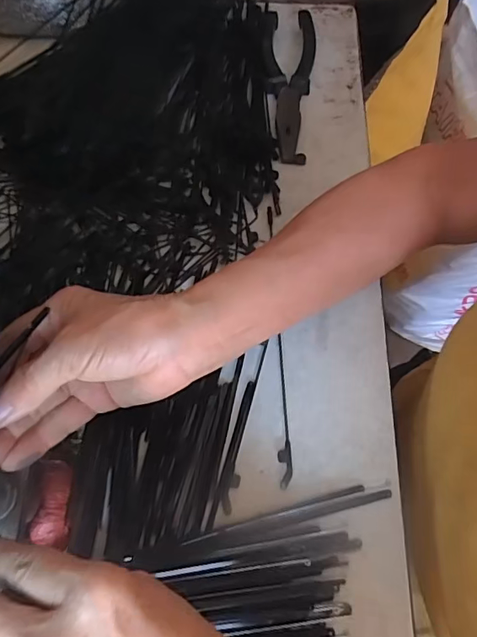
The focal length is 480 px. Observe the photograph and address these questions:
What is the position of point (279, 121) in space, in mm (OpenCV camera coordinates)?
(38, -179, 406)

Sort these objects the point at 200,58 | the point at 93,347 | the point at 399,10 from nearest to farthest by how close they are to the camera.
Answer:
the point at 93,347
the point at 200,58
the point at 399,10

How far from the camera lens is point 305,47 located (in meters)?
0.44

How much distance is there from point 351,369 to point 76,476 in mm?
188

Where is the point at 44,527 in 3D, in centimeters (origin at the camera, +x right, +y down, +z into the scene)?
(-11.0, 11.7, 30.1)

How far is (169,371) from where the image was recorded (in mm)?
261

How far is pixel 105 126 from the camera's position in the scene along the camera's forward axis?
39.2 centimetres

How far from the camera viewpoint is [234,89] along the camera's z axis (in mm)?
420

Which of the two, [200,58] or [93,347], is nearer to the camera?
[93,347]

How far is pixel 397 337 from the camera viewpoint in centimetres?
108.5

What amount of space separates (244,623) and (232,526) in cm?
4.7

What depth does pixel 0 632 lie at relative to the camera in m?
0.20

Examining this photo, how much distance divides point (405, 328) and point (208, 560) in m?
0.86

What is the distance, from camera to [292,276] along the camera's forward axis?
0.28 m

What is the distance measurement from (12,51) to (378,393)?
46.8cm

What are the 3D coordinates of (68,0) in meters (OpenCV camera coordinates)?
(-0.163, -0.314, 0.448)

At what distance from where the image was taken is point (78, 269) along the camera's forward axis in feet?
1.21

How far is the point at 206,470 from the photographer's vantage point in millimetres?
311

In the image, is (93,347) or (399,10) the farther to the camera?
(399,10)

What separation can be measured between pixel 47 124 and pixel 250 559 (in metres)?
0.34

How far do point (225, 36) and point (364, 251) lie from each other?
30.6cm

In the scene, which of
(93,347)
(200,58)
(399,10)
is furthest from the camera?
(399,10)
